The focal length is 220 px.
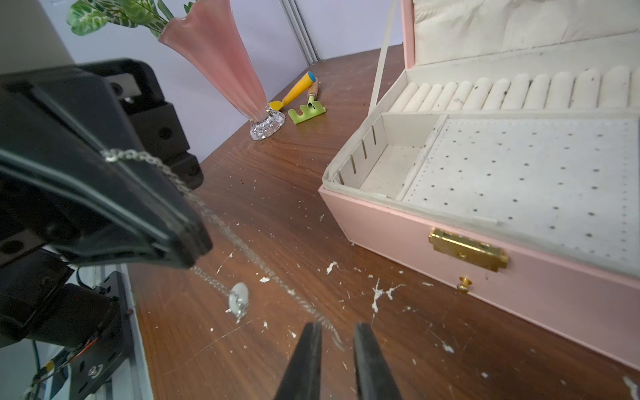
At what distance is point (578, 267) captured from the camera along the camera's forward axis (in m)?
0.10

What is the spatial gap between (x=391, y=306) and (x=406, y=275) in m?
0.03

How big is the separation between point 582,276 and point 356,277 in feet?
0.49

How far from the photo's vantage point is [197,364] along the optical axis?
22.8 cm

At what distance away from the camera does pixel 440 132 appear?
0.668ft

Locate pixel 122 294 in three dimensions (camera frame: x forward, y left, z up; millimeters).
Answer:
(357, 324, -139)

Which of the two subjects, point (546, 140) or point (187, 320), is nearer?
point (546, 140)

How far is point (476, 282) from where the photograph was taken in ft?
0.51

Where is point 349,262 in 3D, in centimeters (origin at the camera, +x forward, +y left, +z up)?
(23.2, -2.5, -6.0)

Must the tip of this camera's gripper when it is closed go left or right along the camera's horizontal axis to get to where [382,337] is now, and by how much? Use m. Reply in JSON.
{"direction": "right", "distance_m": 0.045}

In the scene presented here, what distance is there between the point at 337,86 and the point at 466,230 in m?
0.51

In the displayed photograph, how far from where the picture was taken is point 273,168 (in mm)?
420

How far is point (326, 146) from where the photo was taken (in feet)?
1.29

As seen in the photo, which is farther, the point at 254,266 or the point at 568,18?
the point at 254,266

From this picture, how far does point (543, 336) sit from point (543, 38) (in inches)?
8.79

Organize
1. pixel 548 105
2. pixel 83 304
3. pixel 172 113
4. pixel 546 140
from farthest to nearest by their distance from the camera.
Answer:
pixel 83 304 > pixel 548 105 > pixel 546 140 > pixel 172 113

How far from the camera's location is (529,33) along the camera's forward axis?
19.7 centimetres

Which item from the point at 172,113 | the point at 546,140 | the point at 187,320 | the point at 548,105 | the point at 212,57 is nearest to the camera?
the point at 172,113

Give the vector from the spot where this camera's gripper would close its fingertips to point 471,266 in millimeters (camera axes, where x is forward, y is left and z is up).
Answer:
(51, -95, 11)

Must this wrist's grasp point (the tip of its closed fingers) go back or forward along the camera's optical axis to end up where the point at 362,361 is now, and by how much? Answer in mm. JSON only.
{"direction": "back", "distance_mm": 26}

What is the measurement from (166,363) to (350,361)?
0.28m

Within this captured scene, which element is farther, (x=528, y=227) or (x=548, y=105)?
(x=548, y=105)

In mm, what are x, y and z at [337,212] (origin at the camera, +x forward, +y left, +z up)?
(209, -11, -10)

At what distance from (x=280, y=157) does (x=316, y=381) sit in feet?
1.29

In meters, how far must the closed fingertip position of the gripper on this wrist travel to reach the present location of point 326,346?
0.12

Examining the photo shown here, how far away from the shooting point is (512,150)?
0.533 feet

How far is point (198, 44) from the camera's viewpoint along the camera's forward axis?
0.39 metres
